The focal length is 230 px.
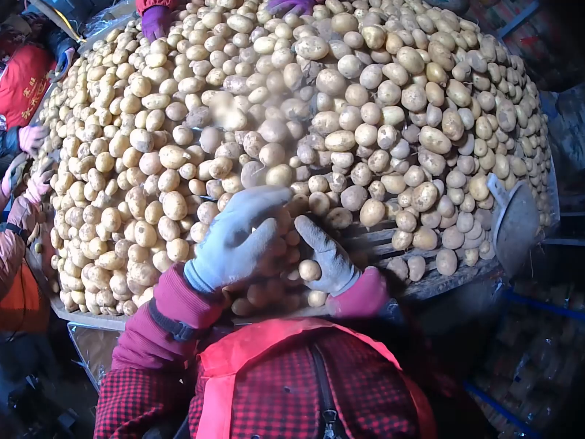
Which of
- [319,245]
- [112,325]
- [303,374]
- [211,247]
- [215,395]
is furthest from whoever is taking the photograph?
[112,325]

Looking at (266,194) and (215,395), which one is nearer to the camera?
(215,395)

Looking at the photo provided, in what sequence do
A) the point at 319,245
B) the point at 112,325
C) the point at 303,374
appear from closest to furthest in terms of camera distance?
the point at 303,374, the point at 319,245, the point at 112,325

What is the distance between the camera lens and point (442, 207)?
1.247 ft

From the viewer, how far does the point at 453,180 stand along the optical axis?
0.360 meters

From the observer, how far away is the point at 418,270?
398mm

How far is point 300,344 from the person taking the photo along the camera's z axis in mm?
222

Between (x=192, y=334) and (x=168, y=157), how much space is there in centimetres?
29.1

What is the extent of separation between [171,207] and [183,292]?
0.176 meters

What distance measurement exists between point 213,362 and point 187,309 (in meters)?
0.071

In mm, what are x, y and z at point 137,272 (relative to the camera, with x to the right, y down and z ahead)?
(-276, 95, 326)

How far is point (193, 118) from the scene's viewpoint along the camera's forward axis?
0.379 metres

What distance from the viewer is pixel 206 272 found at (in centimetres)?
24.5

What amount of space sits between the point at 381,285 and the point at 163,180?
39.5 centimetres

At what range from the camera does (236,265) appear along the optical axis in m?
0.245

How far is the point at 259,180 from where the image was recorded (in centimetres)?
38.9

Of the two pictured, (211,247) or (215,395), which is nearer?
(215,395)

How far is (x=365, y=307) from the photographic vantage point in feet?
0.969

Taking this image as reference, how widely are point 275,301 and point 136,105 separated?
49.7 centimetres

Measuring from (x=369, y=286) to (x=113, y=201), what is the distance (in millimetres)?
499

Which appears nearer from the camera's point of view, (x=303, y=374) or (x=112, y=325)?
(x=303, y=374)

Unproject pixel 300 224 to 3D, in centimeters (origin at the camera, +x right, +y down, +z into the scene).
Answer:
(1.0, 0.6, 28.6)

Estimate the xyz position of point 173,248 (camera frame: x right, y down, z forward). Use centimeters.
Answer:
(-20.3, 5.0, 34.5)
